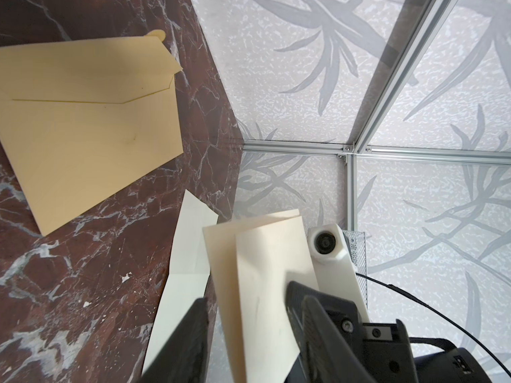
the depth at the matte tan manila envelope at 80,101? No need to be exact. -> 20 cm
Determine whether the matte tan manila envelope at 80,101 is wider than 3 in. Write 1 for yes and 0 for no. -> 1
